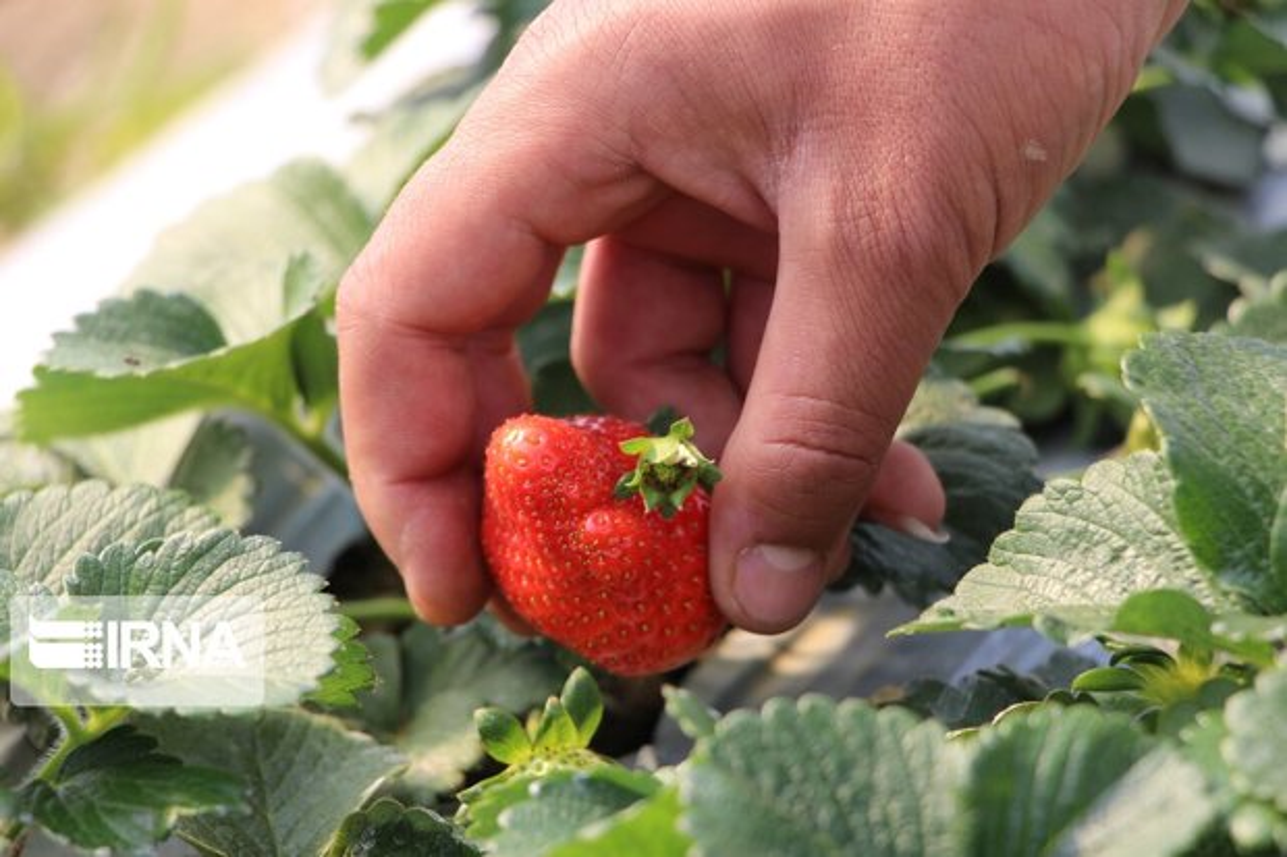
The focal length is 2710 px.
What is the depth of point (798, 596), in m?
0.439
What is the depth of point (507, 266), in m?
0.453
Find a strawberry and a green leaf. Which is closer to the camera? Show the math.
Strawberry: at (603, 538), depth ≈ 41.9 cm
Green leaf: at (1082, 557), depth ≈ 37.9 cm
Compare the depths: 37.9 < 41.9
Closer: green leaf
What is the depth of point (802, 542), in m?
0.436
